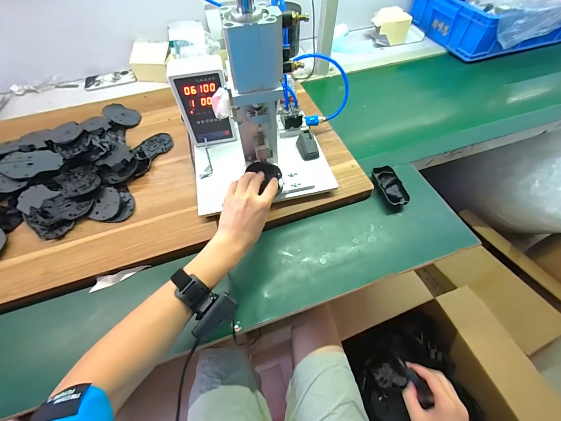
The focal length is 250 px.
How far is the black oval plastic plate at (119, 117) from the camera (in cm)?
73.0
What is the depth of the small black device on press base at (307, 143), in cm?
59.4
